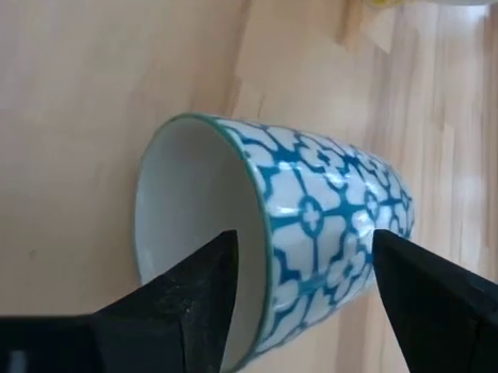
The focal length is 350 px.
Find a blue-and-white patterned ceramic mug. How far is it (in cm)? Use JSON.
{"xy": [269, 181], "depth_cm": 8.9}
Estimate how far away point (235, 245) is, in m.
0.097
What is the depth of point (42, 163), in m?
0.128
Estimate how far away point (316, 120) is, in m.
0.226
